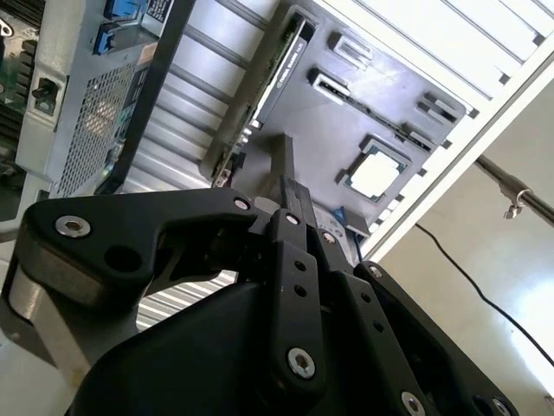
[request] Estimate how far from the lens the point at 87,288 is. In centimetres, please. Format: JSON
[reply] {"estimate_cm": 6.3}
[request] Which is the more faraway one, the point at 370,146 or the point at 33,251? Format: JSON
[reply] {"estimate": "point at 370,146"}
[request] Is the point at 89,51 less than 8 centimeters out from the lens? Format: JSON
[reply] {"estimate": false}
